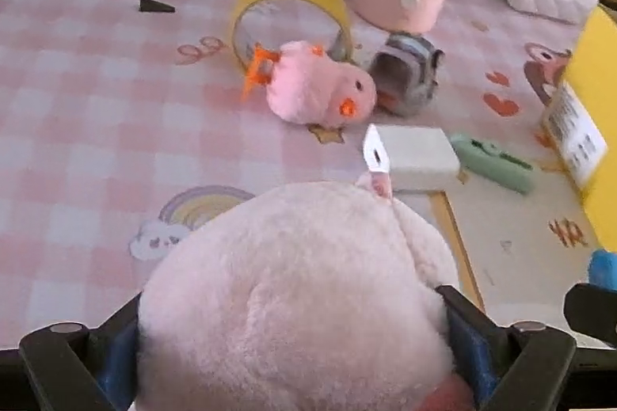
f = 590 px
(1) Wider than 0.8 in? I mean the white block @ (420, 157). (Y/N)
Solution: Y
(2) Find the distance between the big pink plush pig @ (292, 326) and the camera. Round it.
Solution: ~4 in
(3) Is the width of the small pink pig toy @ (319, 90) above 4 in? (Y/N)
Solution: N
